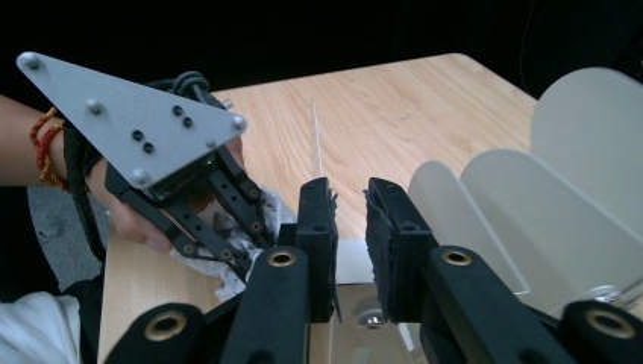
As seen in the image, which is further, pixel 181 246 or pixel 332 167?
pixel 332 167

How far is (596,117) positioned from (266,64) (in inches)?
40.82

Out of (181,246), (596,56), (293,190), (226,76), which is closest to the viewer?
(181,246)

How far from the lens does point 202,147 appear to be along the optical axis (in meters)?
0.156

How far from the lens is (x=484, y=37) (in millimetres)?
1356

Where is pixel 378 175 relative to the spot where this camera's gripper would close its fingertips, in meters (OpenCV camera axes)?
(0.057, -0.015, 0.267)

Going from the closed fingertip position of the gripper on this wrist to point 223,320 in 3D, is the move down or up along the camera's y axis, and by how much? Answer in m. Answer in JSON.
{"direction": "down", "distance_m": 0.020}

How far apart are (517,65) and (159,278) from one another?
5.183 feet

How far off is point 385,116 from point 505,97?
0.204 metres

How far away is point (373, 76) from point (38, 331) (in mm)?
522

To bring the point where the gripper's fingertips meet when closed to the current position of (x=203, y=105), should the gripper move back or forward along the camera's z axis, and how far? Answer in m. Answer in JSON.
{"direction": "forward", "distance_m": 0.043}

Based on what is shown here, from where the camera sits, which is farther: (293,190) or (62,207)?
(62,207)

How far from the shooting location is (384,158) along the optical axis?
0.400 m

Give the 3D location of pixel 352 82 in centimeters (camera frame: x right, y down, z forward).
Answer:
(5.1, -16.0, 52.9)

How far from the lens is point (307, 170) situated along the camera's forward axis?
383 mm

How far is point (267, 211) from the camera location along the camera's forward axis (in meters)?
0.213

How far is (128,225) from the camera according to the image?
0.659 ft

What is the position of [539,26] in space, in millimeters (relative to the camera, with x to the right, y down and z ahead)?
(857, -612, 1284)

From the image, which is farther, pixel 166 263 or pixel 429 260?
pixel 166 263

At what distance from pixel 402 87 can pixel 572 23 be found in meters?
1.190

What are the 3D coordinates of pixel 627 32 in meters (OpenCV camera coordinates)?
(1.122, -0.549, 1.206)

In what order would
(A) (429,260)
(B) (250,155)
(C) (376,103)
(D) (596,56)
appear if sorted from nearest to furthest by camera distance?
(A) (429,260) < (B) (250,155) < (C) (376,103) < (D) (596,56)

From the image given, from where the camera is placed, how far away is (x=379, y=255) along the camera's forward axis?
3.46 inches

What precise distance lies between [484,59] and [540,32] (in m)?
0.213

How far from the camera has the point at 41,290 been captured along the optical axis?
1.195 ft

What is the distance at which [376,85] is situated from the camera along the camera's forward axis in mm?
524

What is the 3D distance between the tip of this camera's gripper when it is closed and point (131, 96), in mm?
107
